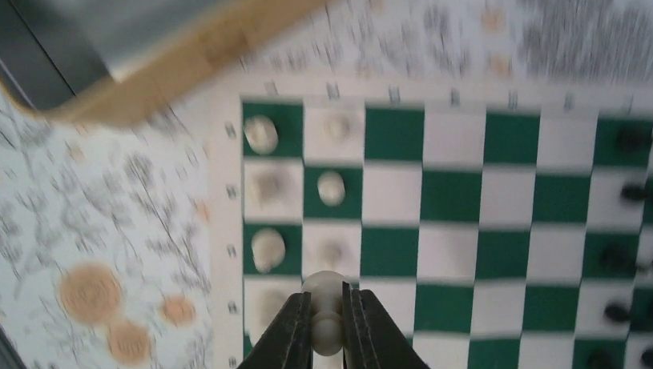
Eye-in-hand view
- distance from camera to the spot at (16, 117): 0.205 metres
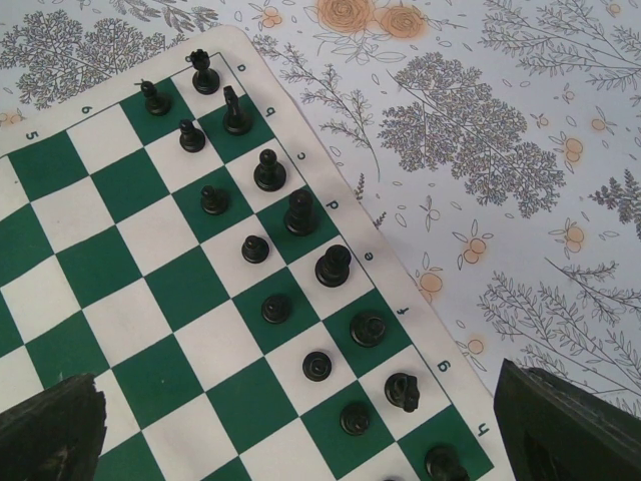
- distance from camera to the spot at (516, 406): 0.095 metres
